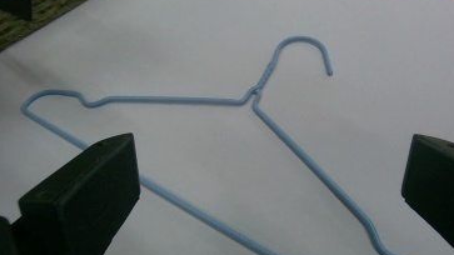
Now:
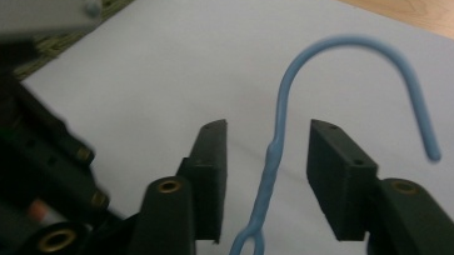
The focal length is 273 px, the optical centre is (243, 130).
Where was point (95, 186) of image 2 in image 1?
on the gripper
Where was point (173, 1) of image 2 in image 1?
out of view
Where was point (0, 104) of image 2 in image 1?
moved
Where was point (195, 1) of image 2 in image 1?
out of view
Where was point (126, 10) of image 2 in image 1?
out of view
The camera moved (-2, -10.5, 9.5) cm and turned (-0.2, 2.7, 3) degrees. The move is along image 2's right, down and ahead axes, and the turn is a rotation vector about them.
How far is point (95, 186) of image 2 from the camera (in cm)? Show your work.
In image 1: it moves with the camera, so can't triangulate
Estimated depth ~ 10.4 cm
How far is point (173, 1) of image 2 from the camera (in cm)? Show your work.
In image 1: out of view, so can't triangulate
Estimated depth ~ 27.8 cm
